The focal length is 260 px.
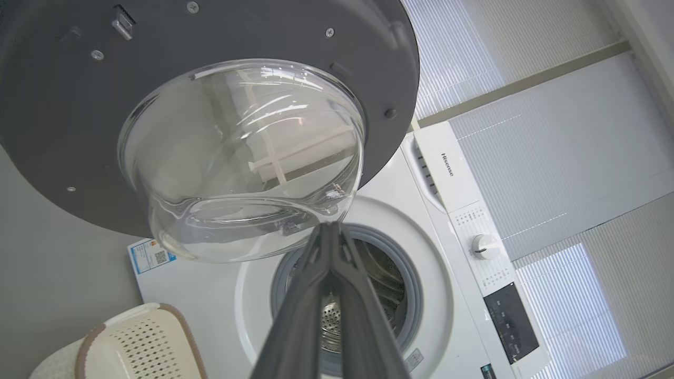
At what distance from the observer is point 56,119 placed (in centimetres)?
17.2

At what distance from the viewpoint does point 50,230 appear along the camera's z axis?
17.45 inches

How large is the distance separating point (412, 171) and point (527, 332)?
0.366 metres

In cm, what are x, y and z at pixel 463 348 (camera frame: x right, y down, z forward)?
(24.1, 31.0, 46.5)

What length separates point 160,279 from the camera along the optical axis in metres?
0.566

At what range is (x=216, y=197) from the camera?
0.714 ft

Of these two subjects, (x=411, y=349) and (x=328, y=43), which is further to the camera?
(x=411, y=349)

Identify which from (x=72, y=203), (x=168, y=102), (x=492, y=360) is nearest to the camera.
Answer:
(x=168, y=102)

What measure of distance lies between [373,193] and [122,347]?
563 millimetres

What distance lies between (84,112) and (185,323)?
48.1cm

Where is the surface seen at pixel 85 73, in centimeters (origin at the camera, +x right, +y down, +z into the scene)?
(-15.9, -7.0, 15.5)

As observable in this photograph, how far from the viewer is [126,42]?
0.150 m

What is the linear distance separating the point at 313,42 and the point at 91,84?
154 mm

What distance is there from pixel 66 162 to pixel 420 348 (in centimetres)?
58.8

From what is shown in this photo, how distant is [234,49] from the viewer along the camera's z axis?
0.177 meters

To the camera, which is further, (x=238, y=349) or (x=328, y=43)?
(x=238, y=349)

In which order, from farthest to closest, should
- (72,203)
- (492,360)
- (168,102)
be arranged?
(492,360), (72,203), (168,102)

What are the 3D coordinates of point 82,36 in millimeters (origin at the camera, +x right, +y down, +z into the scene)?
(-145, -85, 138)

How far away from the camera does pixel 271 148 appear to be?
215 millimetres

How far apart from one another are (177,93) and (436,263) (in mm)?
495

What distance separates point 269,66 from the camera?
7.57 inches

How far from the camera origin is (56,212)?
467mm

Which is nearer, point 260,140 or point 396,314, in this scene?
point 260,140
